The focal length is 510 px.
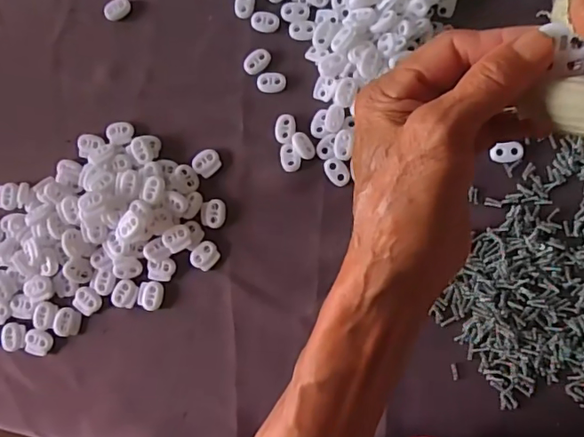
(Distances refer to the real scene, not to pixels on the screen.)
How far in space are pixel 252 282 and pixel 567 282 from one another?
22.6 cm

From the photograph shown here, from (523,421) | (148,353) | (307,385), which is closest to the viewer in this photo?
(307,385)

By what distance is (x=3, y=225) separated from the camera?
0.415 metres

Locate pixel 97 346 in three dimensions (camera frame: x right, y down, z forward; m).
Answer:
(-0.153, 0.101, 0.407)

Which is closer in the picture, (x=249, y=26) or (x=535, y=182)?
(x=535, y=182)

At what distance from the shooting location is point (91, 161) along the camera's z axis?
40.3 centimetres

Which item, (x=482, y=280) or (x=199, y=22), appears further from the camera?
(x=199, y=22)

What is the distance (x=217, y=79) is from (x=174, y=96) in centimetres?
3.8

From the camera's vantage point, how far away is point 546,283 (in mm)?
360

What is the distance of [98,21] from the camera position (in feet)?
1.398

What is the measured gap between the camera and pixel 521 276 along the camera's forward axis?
36.2cm

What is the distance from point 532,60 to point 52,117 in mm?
369

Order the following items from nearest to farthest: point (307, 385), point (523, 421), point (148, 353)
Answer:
1. point (307, 385)
2. point (523, 421)
3. point (148, 353)

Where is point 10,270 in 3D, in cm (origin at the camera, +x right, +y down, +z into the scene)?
(-22.4, 4.1, 41.3)

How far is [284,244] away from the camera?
39.3 cm

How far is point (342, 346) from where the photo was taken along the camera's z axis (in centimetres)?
23.0

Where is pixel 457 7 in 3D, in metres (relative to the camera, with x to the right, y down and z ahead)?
(0.126, -0.161, 0.384)

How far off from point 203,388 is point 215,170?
167 millimetres

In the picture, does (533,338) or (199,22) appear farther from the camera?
(199,22)

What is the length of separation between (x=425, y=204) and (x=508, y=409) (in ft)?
0.777

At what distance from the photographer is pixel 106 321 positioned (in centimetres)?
40.7

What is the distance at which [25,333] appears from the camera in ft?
1.344

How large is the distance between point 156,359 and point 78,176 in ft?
0.510
